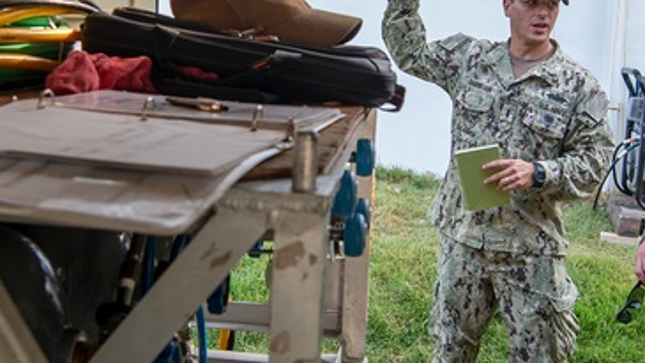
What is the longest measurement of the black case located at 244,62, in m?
0.40 m
